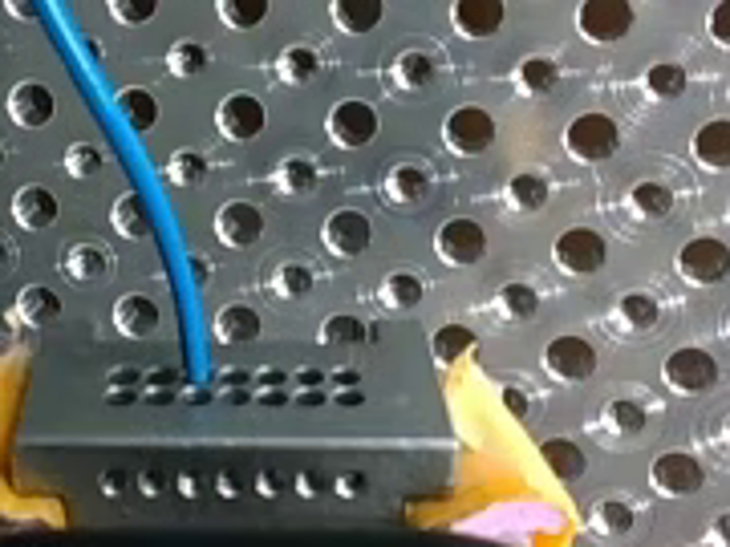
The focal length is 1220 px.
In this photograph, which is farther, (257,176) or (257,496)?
(257,176)

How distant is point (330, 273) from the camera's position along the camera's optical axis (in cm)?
22.4

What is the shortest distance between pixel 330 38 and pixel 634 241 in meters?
0.063

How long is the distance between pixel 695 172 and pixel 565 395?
46 millimetres

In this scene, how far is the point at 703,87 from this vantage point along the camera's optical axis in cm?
20.7

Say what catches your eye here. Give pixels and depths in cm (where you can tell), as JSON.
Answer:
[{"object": "connector", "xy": [225, 395]}, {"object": "blue cable", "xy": [103, 99]}, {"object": "perforated desk", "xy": [667, 115], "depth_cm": 20.9}]

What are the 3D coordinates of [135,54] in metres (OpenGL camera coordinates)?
(-0.041, 0.039, -0.215)

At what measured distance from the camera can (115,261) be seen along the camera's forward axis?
228 millimetres

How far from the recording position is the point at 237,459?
0.383 ft

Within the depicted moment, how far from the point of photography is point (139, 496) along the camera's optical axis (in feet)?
0.383

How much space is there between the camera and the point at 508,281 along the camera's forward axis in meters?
0.221

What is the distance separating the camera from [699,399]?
22.4 cm

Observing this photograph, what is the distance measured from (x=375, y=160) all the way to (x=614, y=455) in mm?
69

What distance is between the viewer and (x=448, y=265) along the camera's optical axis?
22.1 centimetres

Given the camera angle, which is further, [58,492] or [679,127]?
[679,127]

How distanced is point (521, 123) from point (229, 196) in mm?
53

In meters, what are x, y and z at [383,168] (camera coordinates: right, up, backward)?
(0.003, 0.019, -0.217)

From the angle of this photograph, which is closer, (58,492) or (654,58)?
(58,492)
